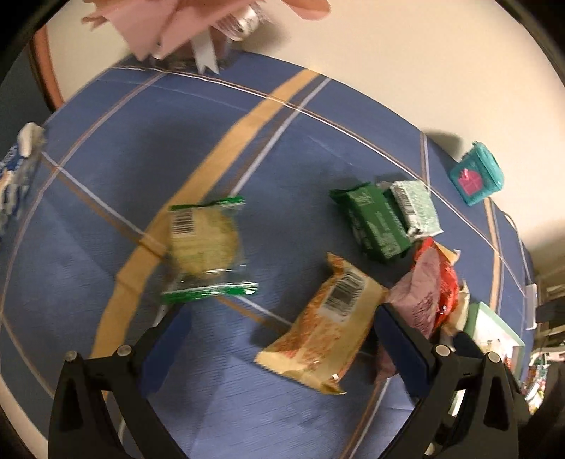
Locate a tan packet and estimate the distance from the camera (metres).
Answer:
(324,321), 0.132 metres

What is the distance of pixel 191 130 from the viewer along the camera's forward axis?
7.72 inches

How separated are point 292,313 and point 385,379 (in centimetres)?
11.1

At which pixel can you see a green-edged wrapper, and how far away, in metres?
[205,243], 0.142 metres

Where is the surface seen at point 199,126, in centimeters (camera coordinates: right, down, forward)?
(-8.9, -12.6, 20.0)

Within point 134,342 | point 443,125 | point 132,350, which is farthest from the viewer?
point 443,125

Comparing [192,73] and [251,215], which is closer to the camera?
[251,215]

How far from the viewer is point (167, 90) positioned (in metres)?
0.22

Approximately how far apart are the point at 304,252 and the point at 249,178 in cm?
8.2

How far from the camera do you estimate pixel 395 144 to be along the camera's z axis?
257 mm

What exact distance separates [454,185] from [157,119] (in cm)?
44.3

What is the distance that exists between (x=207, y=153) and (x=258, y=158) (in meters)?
0.05

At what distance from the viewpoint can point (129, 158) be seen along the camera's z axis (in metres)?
0.17

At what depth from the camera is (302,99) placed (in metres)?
0.25

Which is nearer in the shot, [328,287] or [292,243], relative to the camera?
[328,287]

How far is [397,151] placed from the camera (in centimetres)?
25.1

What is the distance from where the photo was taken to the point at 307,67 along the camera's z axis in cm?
29.4

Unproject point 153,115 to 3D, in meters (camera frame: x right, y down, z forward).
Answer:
(-0.154, -0.153, 0.196)

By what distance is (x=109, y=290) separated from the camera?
13.0 cm
